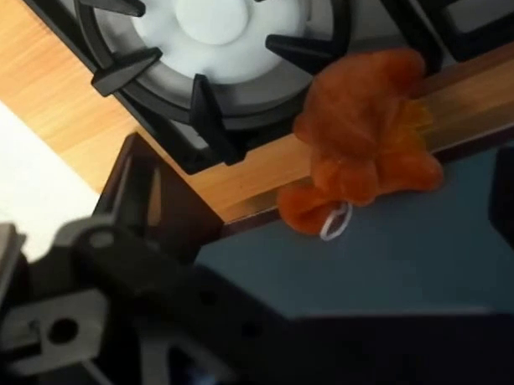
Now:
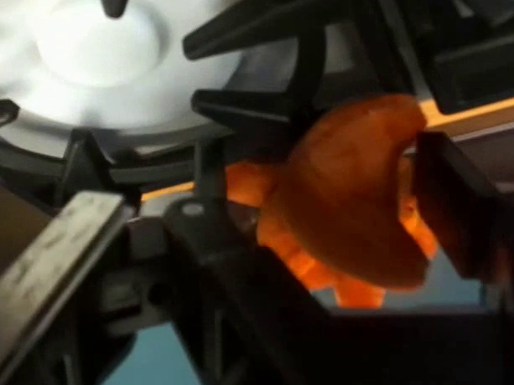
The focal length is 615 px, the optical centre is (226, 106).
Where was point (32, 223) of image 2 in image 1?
[176, 197]
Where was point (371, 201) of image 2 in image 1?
[383, 103]
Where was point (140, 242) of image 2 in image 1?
on the gripper
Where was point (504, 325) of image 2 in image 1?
on the gripper
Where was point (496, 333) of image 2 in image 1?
on the gripper
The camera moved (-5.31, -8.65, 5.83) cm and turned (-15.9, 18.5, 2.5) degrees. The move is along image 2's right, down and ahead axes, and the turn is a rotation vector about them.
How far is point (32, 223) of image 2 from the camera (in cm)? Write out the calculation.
Same point in image 1: (176, 197)
Lens distortion: small
With the camera's turn undone = (176, 197) rotated by (15.9, -18.5, -2.5) degrees = (-37, 31)
Shift in y = 31 - 223 = -192 px
Pixels from centre = 31 - 106 = -75 px
Depth = (focal length · move down - pixels from centre · move ahead) / shift = (615 · (-8.65) - (-75) · 5.83) / (-192) = (-5319.75 - (-437.25)) / (-192) = -4882.5 / (-192) = 25.4 cm
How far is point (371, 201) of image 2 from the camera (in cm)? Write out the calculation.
Same point in image 1: (383, 103)
Lens distortion: small
With the camera's turn undone = (383, 103) rotated by (15.9, -18.5, -2.5) degrees = (178, -74)
Shift in y = -74 - 201 = -275 px
Pixels from centre = -74 - 106 = -180 px
Depth = (focal length · move down - pixels from centre · move ahead) / shift = (615 · (-8.65) - (-180) · 5.83) / (-275) = (-5319.75 - (-1049.4)) / (-275) = -4270.35 / (-275) = 15.5 cm
